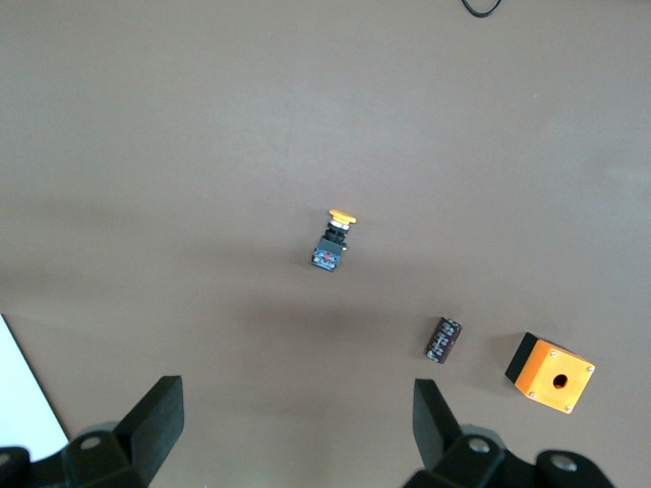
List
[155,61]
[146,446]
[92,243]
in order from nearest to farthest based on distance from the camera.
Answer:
[146,446], [155,61], [92,243]

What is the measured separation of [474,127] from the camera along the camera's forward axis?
54.3 centimetres

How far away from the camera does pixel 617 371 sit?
23.75 inches

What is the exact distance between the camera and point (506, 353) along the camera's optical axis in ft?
1.948

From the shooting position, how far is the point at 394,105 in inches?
21.07

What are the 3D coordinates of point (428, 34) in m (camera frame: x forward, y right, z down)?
(0.523, 0.135, -0.283)

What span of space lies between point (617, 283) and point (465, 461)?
62.6 centimetres

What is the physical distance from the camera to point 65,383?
584mm

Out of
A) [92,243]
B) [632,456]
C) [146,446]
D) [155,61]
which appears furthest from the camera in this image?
[632,456]

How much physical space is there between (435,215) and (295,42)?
0.303 metres

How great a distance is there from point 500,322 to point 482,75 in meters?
0.355

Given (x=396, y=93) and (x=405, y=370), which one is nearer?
(x=396, y=93)

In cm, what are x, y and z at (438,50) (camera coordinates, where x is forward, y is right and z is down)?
(52.6, 14.9, -26.3)

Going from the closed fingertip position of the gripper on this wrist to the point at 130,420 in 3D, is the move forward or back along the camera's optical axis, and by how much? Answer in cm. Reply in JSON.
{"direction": "back", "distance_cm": 4.6}

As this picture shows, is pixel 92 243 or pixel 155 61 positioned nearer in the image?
pixel 155 61

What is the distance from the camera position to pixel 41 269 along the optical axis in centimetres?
55.7

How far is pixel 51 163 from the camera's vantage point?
53.5cm

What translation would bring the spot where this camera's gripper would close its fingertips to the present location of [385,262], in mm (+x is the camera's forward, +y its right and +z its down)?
(405, 93, -35)

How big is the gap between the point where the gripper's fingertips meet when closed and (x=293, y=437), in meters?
0.504

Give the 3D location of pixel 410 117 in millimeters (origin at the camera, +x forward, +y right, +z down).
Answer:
(538, 113, -176)

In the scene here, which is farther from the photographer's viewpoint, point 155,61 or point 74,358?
point 74,358

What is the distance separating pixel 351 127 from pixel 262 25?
6.92 inches

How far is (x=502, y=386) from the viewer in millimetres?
602

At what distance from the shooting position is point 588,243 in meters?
0.572

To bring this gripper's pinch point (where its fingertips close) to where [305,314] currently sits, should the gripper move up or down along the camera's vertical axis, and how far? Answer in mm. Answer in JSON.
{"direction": "down", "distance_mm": 41}

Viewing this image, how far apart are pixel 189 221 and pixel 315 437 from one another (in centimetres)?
38.0

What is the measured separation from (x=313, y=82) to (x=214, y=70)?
13.4 centimetres
